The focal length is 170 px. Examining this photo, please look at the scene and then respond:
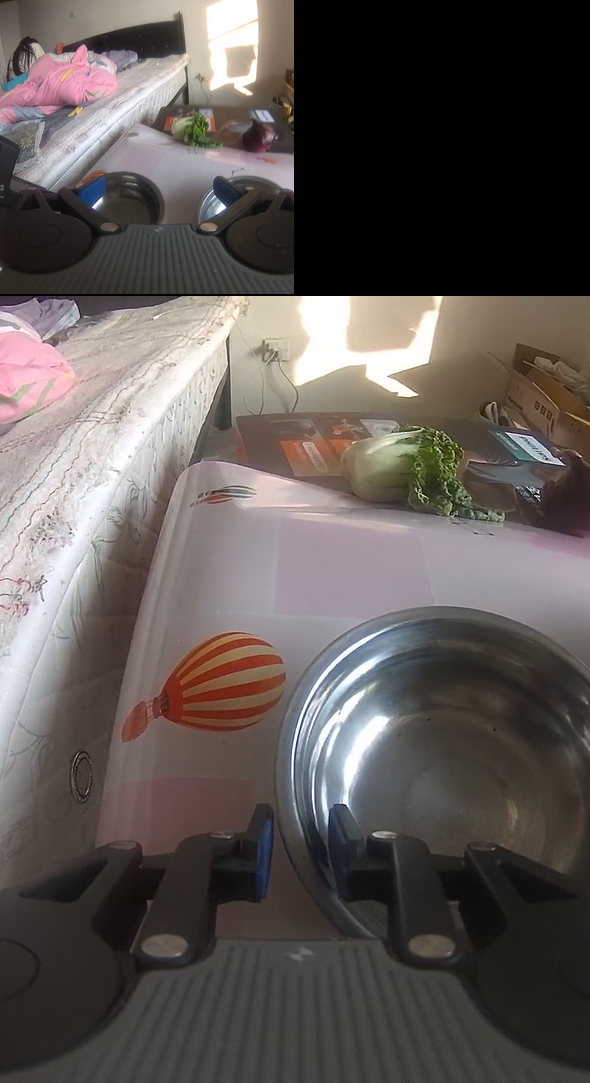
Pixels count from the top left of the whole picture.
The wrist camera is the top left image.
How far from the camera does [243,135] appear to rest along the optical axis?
16.70 inches

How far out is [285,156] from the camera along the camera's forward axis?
347 mm

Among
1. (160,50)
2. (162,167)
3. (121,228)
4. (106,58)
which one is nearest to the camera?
(121,228)

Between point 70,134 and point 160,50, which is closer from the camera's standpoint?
point 70,134

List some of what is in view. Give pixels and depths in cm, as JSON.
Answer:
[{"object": "large bowl", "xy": [131, 201], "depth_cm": 28.8}, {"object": "pink quilt", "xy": [65, 83], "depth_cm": 63.2}]

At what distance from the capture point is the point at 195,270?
0.04 meters

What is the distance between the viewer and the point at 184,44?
1372 millimetres

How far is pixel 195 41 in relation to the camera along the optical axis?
133.1cm

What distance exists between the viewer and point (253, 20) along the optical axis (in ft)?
3.11

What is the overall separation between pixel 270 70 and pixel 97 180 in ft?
5.65

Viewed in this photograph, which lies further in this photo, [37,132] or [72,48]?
[72,48]

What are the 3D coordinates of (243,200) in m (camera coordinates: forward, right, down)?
(0.070, 0.047, 0.027)

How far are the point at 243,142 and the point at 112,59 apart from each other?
1400 millimetres

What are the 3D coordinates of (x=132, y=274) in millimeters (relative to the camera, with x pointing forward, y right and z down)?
(37, -5, 35)

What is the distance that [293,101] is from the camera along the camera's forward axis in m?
0.97

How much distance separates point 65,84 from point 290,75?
1763 millimetres

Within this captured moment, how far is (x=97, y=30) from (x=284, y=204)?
7.318 feet

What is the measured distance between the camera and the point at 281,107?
1038 millimetres
